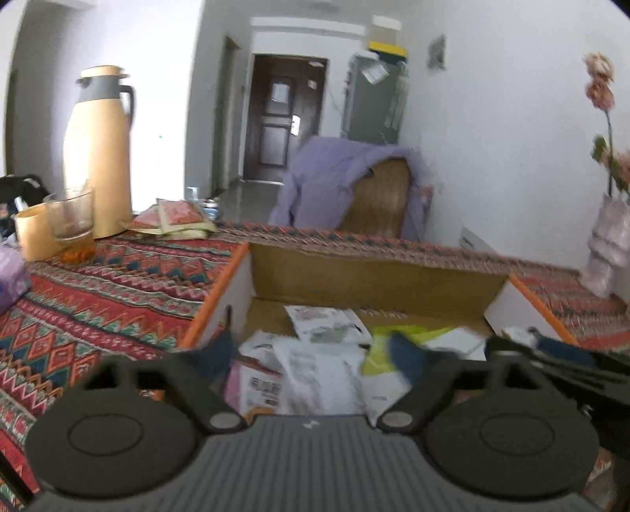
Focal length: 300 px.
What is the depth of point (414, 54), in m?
2.18
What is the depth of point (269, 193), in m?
3.87
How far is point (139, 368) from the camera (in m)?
0.08
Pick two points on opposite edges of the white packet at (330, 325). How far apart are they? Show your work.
Physical span ≈ 7.5 cm
Edges: (291, 323), (366, 327)
Span in pixels = sqrt((366 - 291)^2 + (327 - 323)^2) = 75 px
